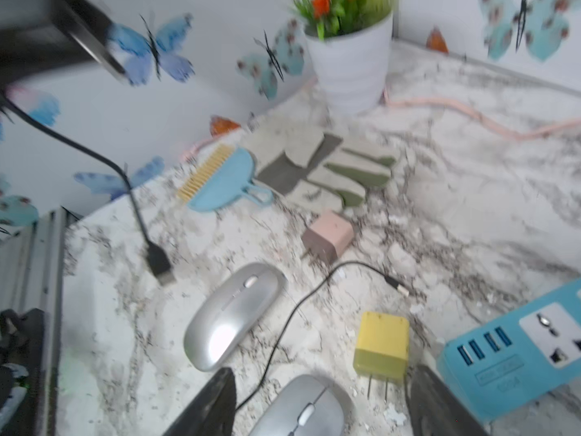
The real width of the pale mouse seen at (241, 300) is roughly 5.2 cm.
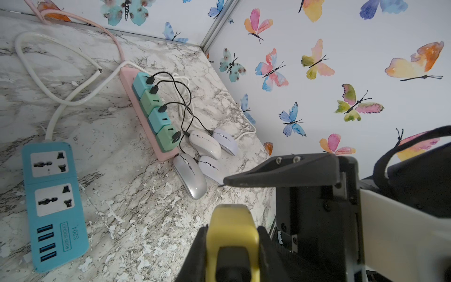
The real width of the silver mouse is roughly 5.3 cm.
